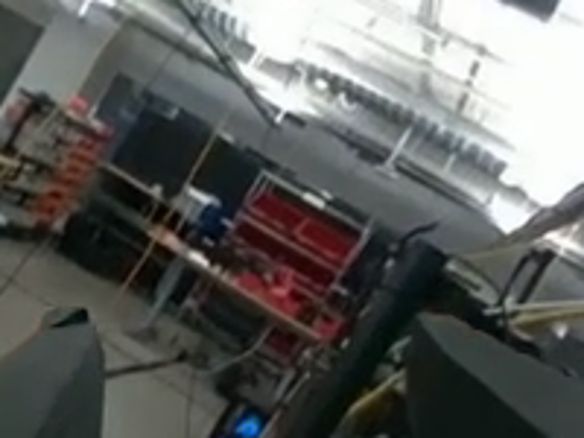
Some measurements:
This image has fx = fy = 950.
Input: Give the depth of the surface at (x=381, y=366) relative to the camera. Spell it out.
Output: One hundred seventeen centimetres
Input: Which sits in front relative to the camera, the surface at (x=328, y=59) or the surface at (x=509, y=366)?
Output: The surface at (x=509, y=366)
Input: From the camera, how far is the surface at (x=337, y=284)? Spell it out.
Output: Five hundred seventy centimetres
